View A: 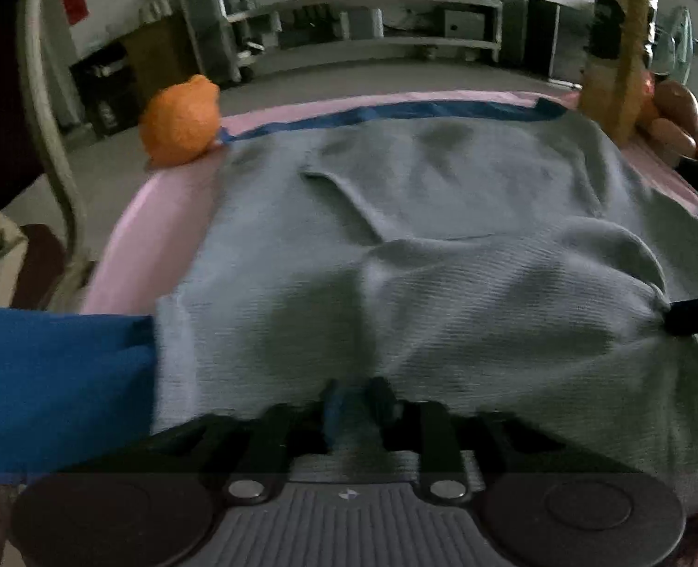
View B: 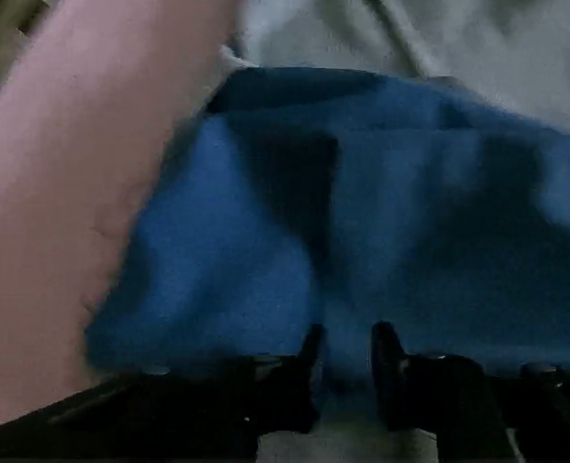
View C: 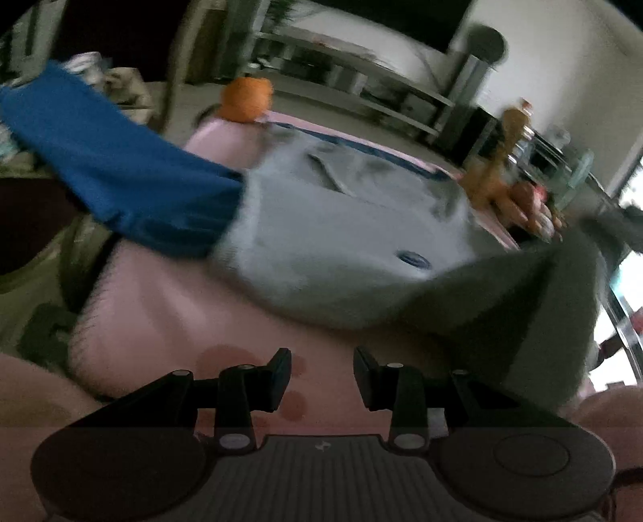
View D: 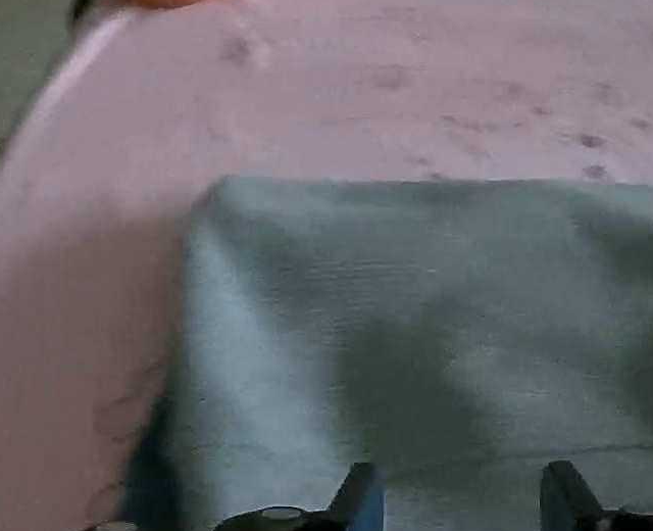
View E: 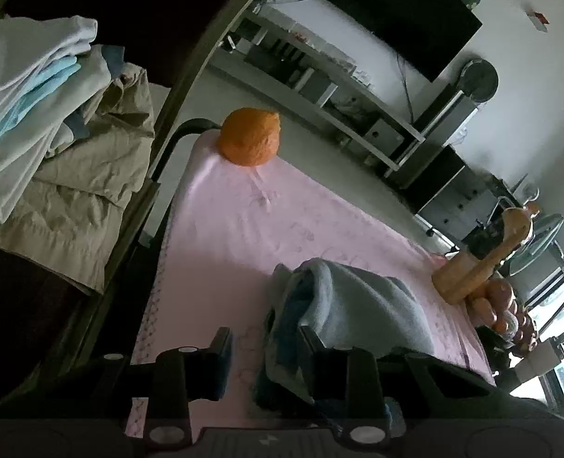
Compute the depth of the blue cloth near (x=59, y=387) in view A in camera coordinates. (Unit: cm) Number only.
13.8

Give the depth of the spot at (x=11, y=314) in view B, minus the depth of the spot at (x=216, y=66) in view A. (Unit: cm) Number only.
-151.2

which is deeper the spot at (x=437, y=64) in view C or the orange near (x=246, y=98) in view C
spot at (x=437, y=64) in view C

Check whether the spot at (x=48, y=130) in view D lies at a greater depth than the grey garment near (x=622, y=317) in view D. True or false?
true

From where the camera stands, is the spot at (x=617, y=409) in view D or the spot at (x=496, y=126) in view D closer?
spot at (x=617, y=409) in view D

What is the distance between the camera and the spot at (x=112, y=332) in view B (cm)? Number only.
17.2

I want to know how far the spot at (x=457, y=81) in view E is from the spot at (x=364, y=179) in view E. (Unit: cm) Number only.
110.8

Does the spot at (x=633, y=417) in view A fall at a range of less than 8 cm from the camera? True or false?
false

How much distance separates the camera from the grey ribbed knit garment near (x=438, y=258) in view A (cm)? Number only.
17.3

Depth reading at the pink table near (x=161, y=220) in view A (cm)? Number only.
28.3

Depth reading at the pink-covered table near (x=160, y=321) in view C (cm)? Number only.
20.6

